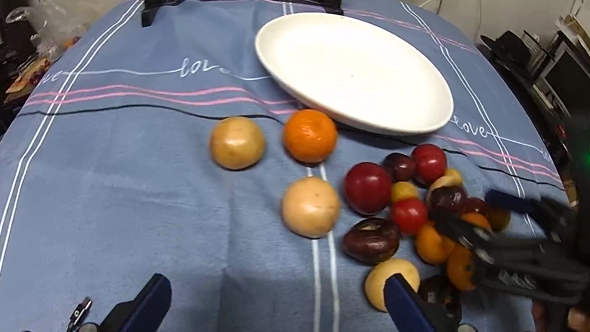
If this photo were flipped upside down, would the small orange at (311, 135) appear below the dark round fruit at (371, 242)?
A: no
B: yes
B
Suppose the image is mirrored top-to-bottom; is the small orange at (311, 135) then positioned lower in it than the dark round fruit at (371, 242)?
A: no
B: yes
B
